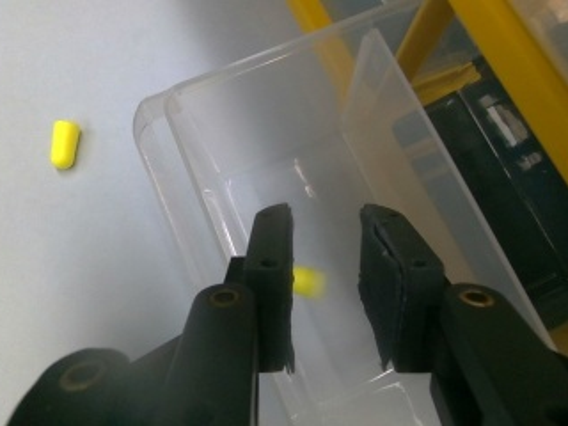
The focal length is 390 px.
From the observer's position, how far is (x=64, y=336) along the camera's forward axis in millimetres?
189

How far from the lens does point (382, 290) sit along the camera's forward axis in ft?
0.282

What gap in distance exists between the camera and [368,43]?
4.72 inches

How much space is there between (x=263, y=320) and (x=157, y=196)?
0.147m

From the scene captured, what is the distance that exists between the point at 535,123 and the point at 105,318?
194mm

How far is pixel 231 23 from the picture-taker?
23.1 centimetres

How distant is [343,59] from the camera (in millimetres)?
130

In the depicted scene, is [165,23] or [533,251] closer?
[533,251]

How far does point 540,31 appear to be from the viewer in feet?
0.302

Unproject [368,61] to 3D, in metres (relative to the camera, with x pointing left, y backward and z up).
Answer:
(-0.028, -0.128, 0.051)

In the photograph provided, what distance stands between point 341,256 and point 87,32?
0.645ft

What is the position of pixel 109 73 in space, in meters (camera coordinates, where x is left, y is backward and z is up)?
(0.100, -0.222, 0.080)

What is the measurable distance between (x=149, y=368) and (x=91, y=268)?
0.499ft

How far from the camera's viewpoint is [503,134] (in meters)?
0.188

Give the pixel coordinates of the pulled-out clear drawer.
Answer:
(210, 169)

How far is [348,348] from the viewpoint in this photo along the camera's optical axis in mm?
189

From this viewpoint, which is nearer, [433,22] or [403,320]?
[403,320]

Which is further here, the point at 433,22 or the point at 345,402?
the point at 345,402
